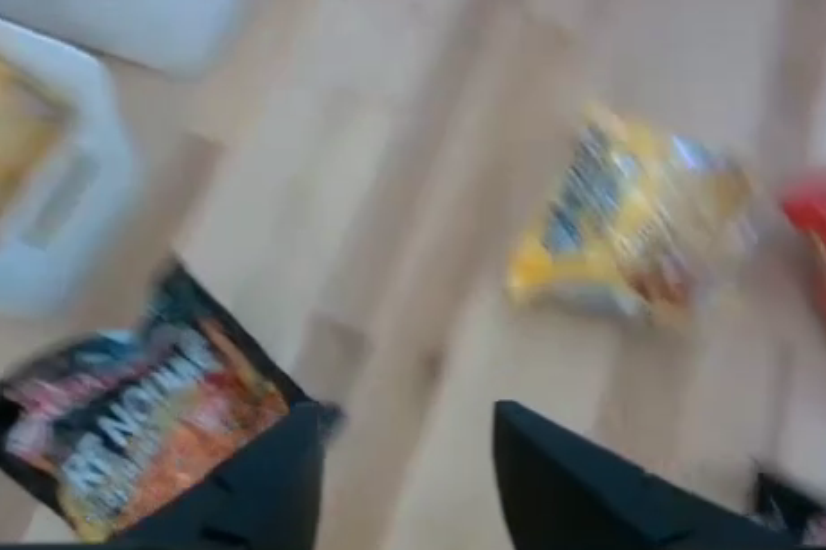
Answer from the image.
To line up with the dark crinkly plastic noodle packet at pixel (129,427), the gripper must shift left.
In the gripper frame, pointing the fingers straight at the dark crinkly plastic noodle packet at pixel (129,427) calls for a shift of 0.111 m left and 0.076 m down.
